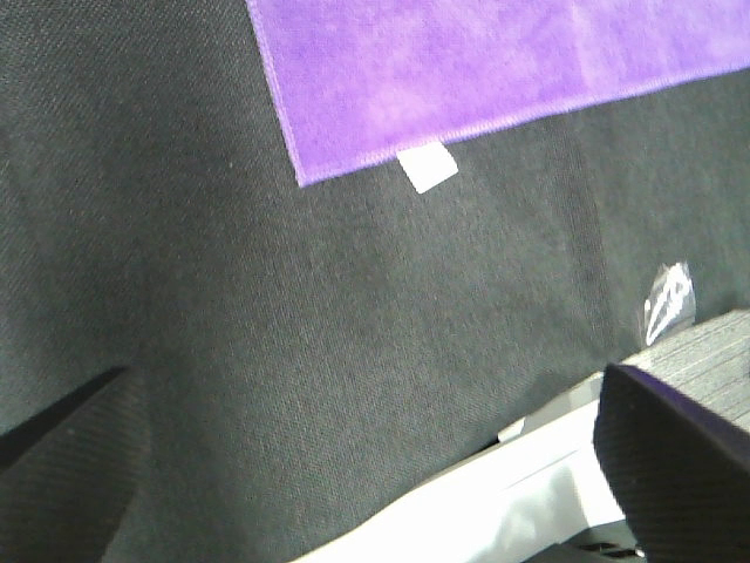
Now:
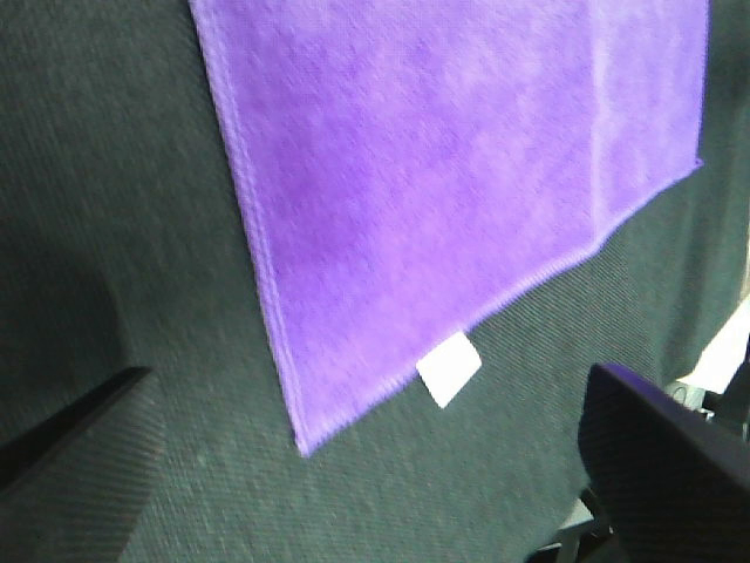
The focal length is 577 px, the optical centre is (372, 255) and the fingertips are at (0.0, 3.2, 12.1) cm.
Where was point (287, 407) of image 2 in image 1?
[289, 153]
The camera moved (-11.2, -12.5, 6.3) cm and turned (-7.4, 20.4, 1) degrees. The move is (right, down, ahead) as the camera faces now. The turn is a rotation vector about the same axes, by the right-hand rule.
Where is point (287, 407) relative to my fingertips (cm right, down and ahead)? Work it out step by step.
Match in image 1: (289, 153)
Lens distortion: small
Corrected for the turn = (289, 153) rotated by (7.4, -20.4, -1) degrees = (47, 58)
Parallax in y = 58 - 407 = -349 px
Pixels from centre = 58 - 255 = -197 px
Depth = (focal length * move down - pixels from centre * move ahead) / parallax = (577 * (-12.5) - (-197) * 6.3) / (-349) = (-7212.5 - (-1241.1)) / (-349) = -5971.4 / (-349) = 17.1 cm
Right of the camera = (x - centre x) * depth / focal length = (287 - 372) * 17.1 / 577 = -2.5 cm
Down from the camera = (y - centre y) * depth / focal length = (407 - 255) * 17.1 / 577 = 4.5 cm
From the fingertips = (right, down, depth) - fingertips = (-2.5, 4.5, 17.1) - (0.0, 3.2, 12.1) = (-2.5, 1.3, 5.0) cm
Between the fingers? no
